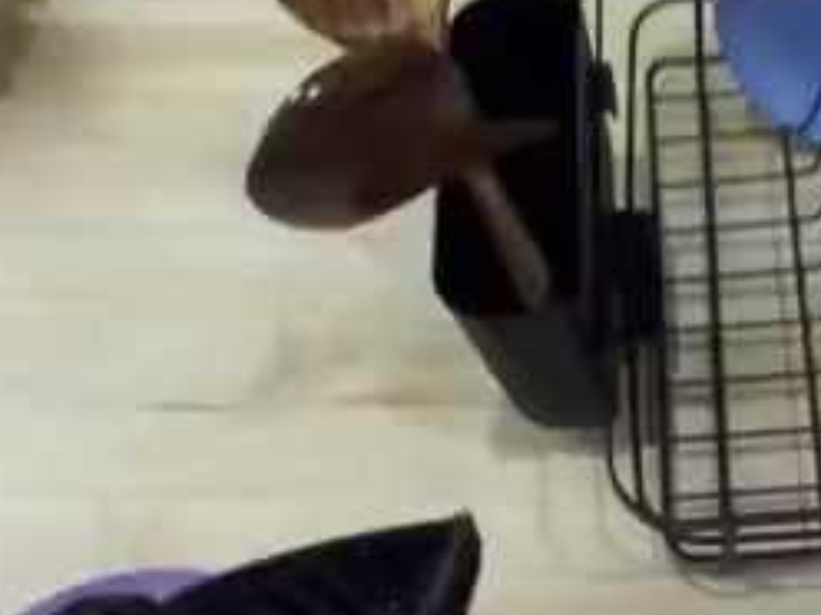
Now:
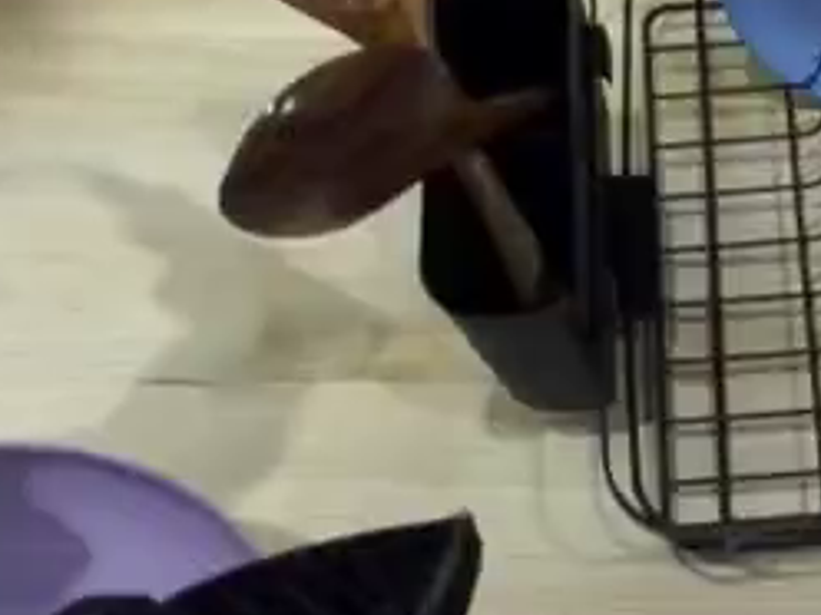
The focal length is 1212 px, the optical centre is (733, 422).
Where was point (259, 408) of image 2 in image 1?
[274, 433]
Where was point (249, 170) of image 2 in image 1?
[275, 155]
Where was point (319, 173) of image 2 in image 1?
[340, 164]
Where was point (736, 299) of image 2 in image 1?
[736, 325]
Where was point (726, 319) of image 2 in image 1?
[726, 344]
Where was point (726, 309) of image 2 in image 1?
[726, 335]
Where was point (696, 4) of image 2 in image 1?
[697, 57]
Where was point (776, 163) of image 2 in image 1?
[773, 200]
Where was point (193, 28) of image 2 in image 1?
[218, 82]
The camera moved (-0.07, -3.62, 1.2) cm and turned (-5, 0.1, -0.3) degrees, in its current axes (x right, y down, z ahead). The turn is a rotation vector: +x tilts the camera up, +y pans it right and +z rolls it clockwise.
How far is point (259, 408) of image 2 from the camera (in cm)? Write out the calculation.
Match in image 1: (274, 433)
Lens distortion: small
Corrected for the turn = (274, 433) rotated by (5, -0.1, 0.3) degrees = (270, 325)
Parallax in y = 325 - 408 = -83 px
Pixels from centre = 325 - 422 = -97 px
Depth = (focal length * move down - pixels from centre * move ahead) / parallax = (1212 * (-3.62) - (-97) * 1.2) / (-83) = (-4387.44 - (-116.4)) / (-83) = -4271.04 / (-83) = 51.5 cm
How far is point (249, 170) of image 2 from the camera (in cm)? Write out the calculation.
Match in image 1: (275, 155)
Lens distortion: small
Corrected for the turn = (275, 155) rotated by (5, -0.1, 0.3) degrees = (263, 39)
Parallax in y = 39 - 170 = -131 px
Pixels from centre = 39 - 422 = -383 px
Depth = (focal length * move down - pixels from centre * move ahead) / parallax = (1212 * (-3.62) - (-383) * 1.2) / (-131) = (-4387.44 - (-459.6)) / (-131) = -3927.84 / (-131) = 30.0 cm
